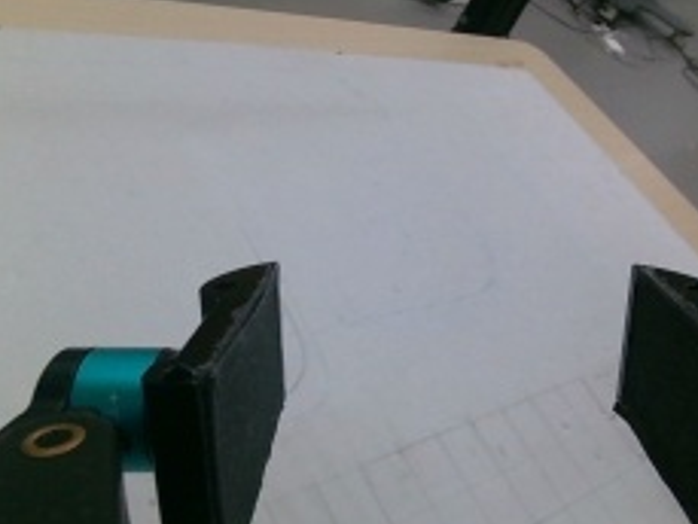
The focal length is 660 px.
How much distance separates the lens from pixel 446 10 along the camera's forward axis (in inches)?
88.38

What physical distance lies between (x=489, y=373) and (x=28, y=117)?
23.2 centimetres

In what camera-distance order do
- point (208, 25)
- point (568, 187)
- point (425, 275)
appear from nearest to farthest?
point (425, 275) → point (208, 25) → point (568, 187)

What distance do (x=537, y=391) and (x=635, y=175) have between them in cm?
29.3

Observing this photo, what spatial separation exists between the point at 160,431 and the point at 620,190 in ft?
1.532

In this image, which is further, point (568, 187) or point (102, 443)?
point (568, 187)

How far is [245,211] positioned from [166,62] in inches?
4.32

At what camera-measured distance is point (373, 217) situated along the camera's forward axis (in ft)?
1.124

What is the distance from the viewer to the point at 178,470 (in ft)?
0.233

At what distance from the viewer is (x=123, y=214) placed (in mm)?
279

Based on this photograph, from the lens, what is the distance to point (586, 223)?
1.393ft

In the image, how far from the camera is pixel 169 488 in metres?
0.071

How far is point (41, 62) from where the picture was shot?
0.323 metres

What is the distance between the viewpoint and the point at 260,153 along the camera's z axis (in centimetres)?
34.1

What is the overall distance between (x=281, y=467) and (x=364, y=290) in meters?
0.099

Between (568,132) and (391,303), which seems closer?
(391,303)

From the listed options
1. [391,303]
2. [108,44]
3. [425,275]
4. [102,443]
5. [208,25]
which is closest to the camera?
[102,443]

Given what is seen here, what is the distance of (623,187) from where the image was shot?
480 millimetres

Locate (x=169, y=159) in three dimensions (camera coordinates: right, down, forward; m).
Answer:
(-0.082, -0.047, 0.312)

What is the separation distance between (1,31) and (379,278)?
0.215m

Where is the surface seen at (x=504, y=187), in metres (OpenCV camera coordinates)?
(0.099, -0.047, 0.415)

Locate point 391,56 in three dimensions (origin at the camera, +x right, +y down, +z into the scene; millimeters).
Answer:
(31, -145, 470)
